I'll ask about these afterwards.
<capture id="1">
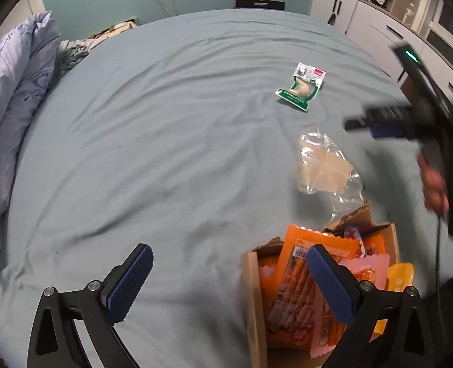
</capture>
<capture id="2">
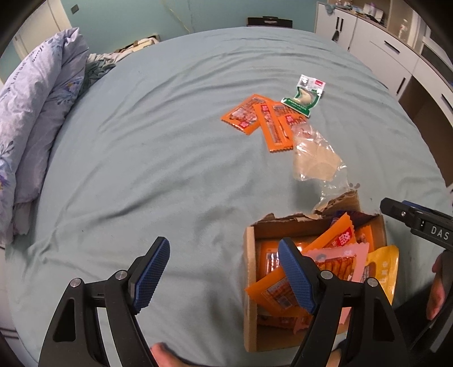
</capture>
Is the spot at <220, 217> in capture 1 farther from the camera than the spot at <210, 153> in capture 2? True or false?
False
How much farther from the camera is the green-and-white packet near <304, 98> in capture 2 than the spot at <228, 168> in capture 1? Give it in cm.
5.6 centimetres
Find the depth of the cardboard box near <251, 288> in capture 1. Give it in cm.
12.1 centimetres
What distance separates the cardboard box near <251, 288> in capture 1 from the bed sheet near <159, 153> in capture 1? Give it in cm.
19.9 centimetres
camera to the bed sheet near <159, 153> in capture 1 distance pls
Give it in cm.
24.2 centimetres
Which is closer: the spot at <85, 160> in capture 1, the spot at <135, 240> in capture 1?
The spot at <135, 240> in capture 1
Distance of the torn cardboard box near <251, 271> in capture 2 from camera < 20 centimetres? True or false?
True
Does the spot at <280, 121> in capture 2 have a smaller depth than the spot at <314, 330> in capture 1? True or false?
False
